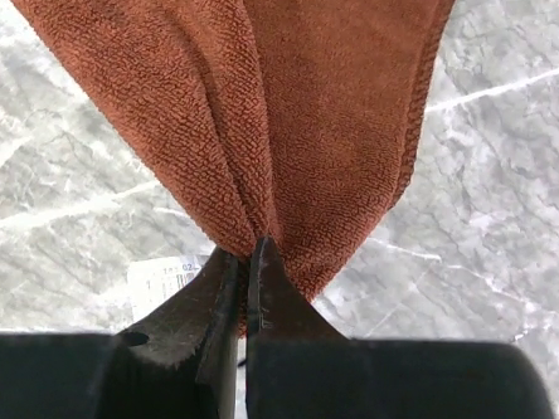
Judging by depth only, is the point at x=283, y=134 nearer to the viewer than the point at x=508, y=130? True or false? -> True.
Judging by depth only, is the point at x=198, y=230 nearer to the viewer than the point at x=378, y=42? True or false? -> False.
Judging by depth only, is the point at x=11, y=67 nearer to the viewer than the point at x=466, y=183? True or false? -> True.
